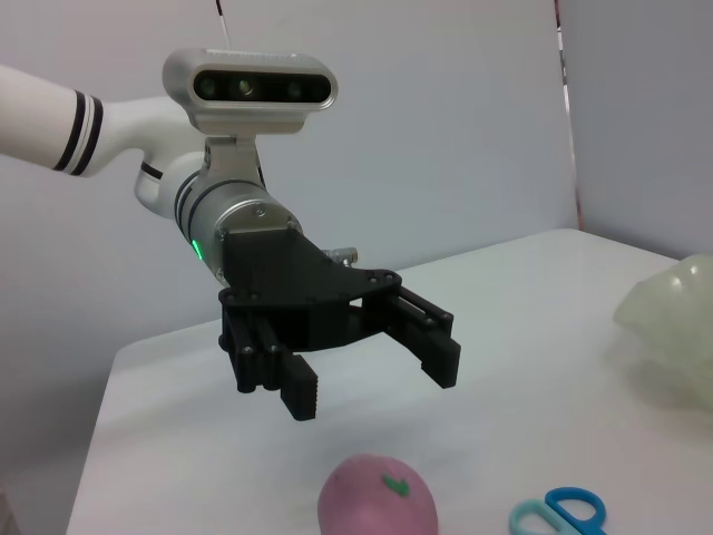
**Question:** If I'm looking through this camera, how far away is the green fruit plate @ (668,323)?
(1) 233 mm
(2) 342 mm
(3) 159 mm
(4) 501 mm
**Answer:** (4)

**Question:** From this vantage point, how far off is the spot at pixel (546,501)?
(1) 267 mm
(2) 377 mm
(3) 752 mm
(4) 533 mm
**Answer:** (2)

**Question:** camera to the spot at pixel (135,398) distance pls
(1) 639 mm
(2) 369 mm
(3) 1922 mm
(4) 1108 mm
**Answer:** (1)

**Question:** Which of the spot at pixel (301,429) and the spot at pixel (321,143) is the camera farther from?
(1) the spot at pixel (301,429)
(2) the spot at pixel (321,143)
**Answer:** (2)

